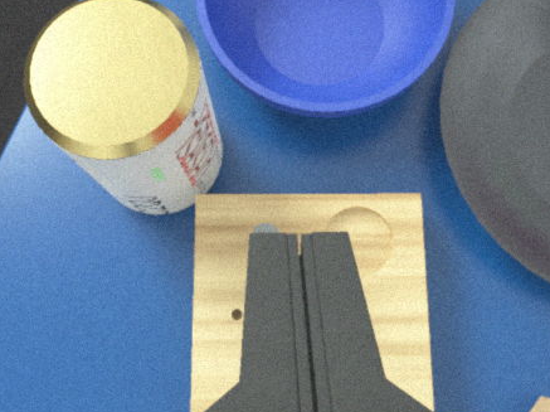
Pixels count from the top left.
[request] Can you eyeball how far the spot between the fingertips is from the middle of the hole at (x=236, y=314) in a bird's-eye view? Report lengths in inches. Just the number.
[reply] 1
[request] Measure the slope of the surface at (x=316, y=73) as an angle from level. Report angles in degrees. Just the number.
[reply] 0
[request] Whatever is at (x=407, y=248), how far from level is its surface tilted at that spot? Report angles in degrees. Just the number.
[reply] 0
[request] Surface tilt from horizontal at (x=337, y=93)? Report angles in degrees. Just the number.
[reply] 39
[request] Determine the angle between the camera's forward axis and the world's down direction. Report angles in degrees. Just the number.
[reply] 11
